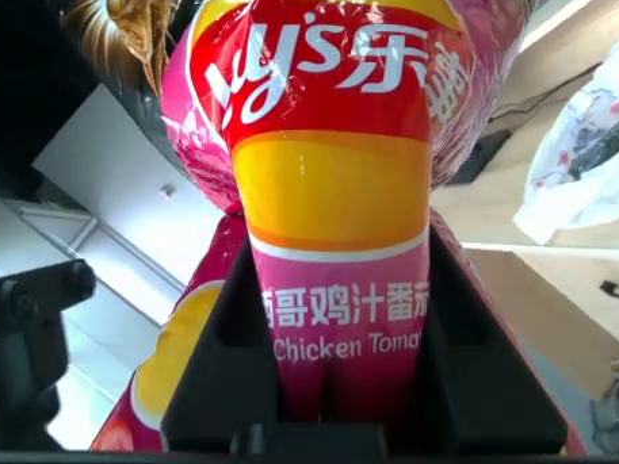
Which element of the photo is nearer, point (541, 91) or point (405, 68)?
point (405, 68)

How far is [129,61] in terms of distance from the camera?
4.16 inches

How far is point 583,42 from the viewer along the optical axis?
0.991m

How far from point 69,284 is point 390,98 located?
28.6cm

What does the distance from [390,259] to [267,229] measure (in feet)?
0.064

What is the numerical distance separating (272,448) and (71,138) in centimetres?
366.5

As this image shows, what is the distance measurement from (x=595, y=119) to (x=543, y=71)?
51.5 centimetres

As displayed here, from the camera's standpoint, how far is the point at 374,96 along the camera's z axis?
0.215ft

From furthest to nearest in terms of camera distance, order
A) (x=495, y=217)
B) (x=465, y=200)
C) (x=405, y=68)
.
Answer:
(x=465, y=200) → (x=495, y=217) → (x=405, y=68)

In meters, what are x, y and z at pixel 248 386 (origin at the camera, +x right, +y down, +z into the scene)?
(-0.010, 0.024, 0.069)

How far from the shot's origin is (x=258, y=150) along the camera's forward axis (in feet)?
0.226

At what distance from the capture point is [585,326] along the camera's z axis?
4.845 feet

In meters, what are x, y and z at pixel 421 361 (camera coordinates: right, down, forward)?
(0.019, 0.023, 0.077)

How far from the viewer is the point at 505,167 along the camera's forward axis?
1.076 m

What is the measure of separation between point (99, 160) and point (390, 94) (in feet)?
11.622

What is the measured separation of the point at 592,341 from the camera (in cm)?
149.0

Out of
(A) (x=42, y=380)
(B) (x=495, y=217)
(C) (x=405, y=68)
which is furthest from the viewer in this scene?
(B) (x=495, y=217)

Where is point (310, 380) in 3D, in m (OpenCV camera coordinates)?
(0.000, 0.024, 0.072)

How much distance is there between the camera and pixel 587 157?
65.9 centimetres

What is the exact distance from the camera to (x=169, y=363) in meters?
0.109

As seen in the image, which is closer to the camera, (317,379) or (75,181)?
(317,379)

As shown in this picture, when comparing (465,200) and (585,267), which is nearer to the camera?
(585,267)

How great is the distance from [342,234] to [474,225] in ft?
3.293
